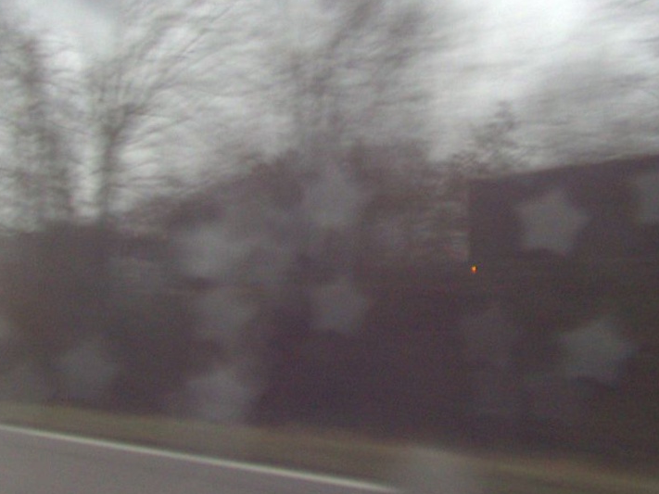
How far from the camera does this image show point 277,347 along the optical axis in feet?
46.3

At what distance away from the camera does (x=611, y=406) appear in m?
10.6

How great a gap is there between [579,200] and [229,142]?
272 inches

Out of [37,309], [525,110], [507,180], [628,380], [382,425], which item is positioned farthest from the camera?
[37,309]

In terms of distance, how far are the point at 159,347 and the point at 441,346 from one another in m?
4.87

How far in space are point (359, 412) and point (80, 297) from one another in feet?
19.1

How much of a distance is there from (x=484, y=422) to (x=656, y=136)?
4639mm

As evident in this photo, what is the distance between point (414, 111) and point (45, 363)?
8.57m

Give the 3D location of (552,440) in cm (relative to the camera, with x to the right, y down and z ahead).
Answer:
(261, 221, 1096)

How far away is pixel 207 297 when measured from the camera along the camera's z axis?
1342 centimetres

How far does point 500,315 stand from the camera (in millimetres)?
11329

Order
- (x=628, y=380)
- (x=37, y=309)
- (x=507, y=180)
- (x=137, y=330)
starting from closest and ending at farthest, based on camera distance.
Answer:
(x=628, y=380)
(x=507, y=180)
(x=137, y=330)
(x=37, y=309)

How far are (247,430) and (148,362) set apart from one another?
6.55ft

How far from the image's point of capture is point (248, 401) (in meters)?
13.9

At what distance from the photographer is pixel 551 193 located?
37.5 feet

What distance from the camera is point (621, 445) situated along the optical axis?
407 inches

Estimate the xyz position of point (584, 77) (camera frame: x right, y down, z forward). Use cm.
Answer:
(357, -231, 1335)

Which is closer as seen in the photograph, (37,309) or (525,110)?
(525,110)

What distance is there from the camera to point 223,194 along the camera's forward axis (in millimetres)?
18991

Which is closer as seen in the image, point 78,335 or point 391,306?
point 391,306

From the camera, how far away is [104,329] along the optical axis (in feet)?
52.8

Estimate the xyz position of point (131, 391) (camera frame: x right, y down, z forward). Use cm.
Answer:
(-309, 218, 1412)

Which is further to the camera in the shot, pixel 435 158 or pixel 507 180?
pixel 435 158
